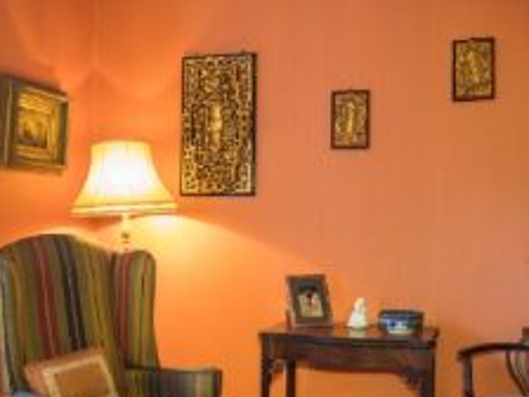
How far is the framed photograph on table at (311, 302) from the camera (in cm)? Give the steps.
Endpoints: (308, 273), (308, 324)
Actual span ≈ 25.2 cm
Span in the image = 324 - 273 = 51 px
Focal length ≈ 750 px
Depth = focal length * actual span / span in the image = 750 * 25.2 / 51 = 370.6 cm
